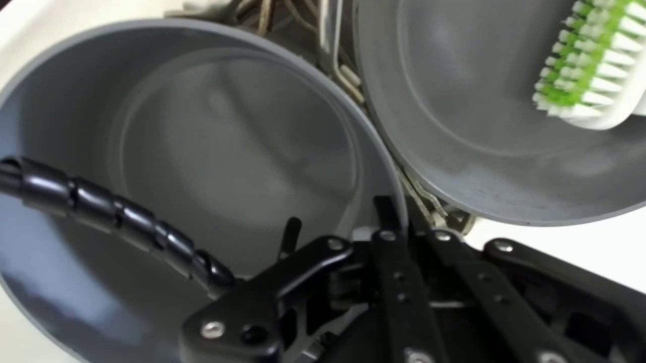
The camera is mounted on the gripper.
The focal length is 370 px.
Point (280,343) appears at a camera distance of 0.09 metres.
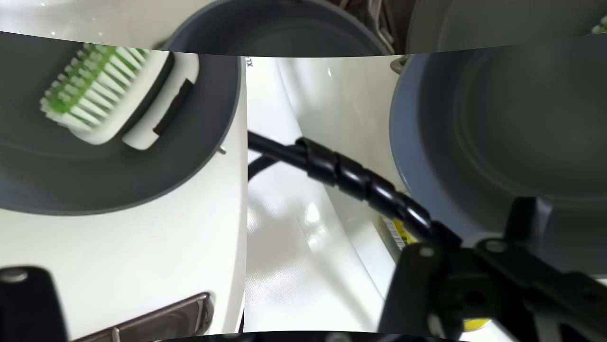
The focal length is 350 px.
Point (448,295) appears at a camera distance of 0.09 metres.
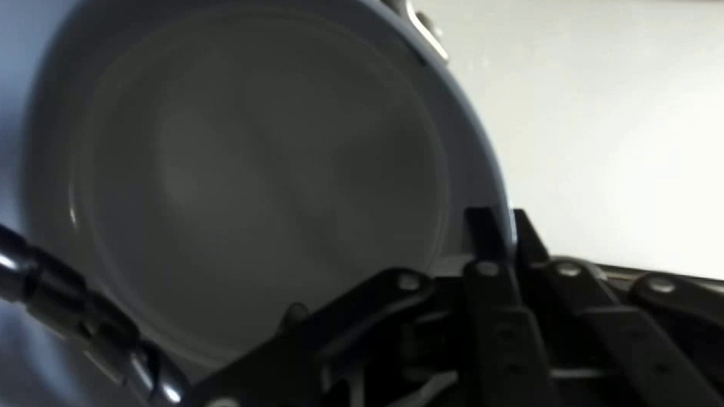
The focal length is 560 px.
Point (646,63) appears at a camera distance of 0.31 metres.
